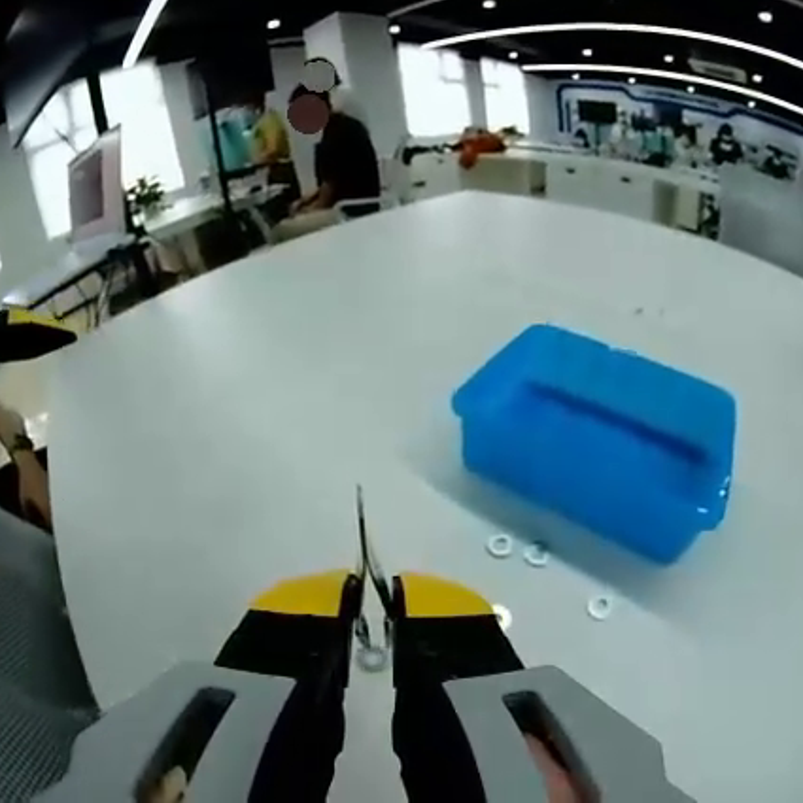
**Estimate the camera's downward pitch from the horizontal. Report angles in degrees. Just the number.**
38

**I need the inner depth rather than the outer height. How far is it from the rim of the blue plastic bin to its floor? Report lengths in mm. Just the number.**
48

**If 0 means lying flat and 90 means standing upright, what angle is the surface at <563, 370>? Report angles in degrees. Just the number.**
77

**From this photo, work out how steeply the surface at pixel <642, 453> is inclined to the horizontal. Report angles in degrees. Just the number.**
3

